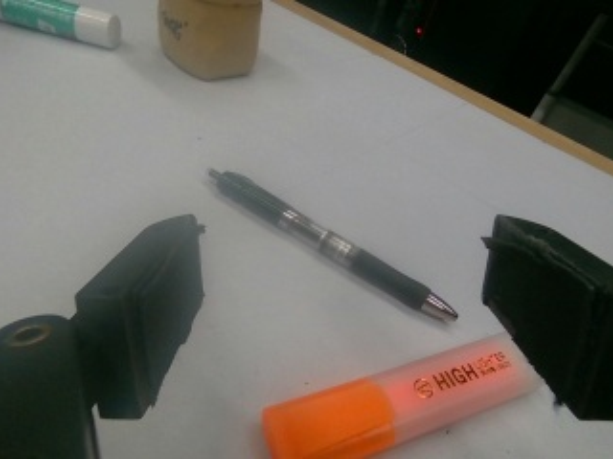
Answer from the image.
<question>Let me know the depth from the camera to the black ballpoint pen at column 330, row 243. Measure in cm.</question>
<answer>20.7 cm</answer>
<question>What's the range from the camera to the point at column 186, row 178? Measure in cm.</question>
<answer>23.3 cm</answer>
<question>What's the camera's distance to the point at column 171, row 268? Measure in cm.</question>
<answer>7.7 cm</answer>
